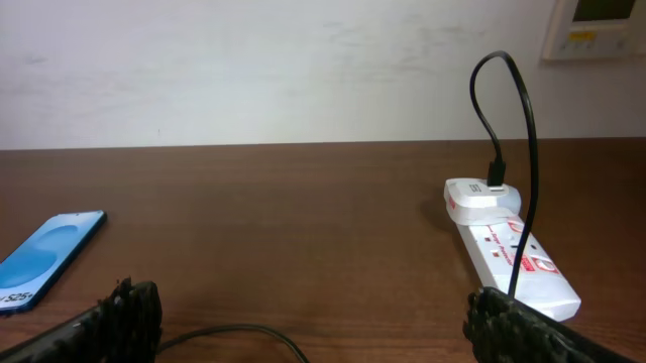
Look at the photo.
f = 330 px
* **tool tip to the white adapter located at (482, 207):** 29.5 cm
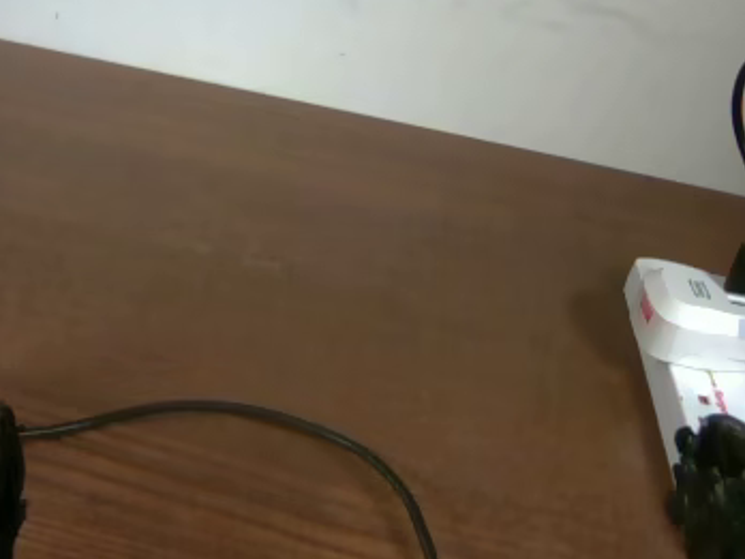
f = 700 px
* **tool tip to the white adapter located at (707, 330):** 30.1 cm
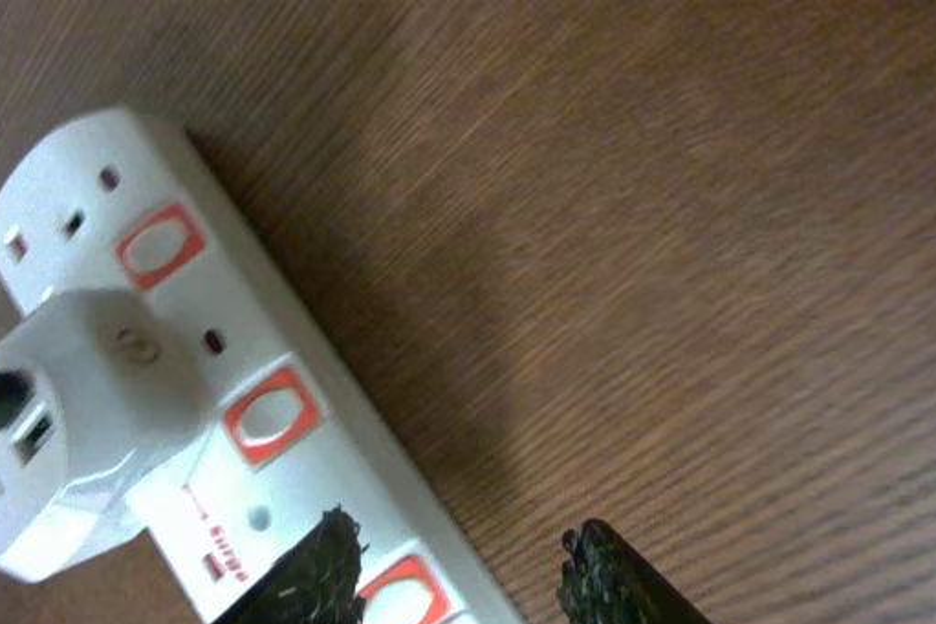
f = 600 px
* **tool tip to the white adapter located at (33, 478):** 9.7 cm
